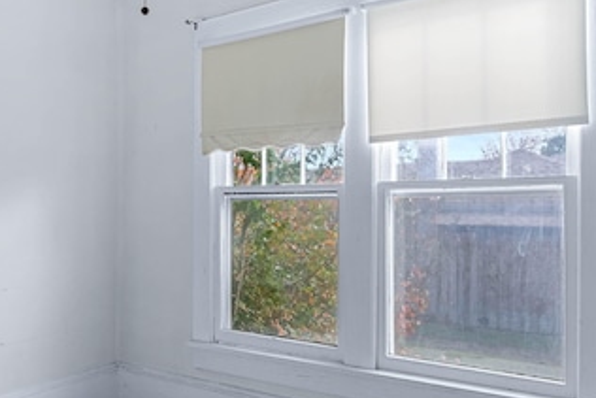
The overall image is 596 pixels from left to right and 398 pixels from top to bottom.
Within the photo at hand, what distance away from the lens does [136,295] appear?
140 inches

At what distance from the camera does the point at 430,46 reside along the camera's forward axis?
266 centimetres

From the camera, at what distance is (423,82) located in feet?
8.74

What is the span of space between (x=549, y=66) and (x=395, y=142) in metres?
0.69

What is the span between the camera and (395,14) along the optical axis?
2.76 meters

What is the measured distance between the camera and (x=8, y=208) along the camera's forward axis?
3.02 m

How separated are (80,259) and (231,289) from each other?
3.06ft

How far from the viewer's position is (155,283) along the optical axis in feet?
11.4

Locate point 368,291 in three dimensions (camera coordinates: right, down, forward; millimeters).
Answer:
(321, 435, 2773)

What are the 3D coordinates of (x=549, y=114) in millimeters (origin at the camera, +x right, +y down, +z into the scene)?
(958, -319, 2395)

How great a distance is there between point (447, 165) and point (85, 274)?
7.07 feet

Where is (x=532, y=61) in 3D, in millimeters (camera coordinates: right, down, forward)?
(906, -530, 2440)

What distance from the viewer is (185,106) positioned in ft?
11.2

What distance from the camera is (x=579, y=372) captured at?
231cm

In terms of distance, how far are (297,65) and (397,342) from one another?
1.44 m

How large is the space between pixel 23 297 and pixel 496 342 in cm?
239

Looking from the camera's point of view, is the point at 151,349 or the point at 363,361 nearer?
the point at 363,361

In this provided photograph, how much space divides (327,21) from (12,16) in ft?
5.44

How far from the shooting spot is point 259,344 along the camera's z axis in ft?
10.3

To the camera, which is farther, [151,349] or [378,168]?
[151,349]
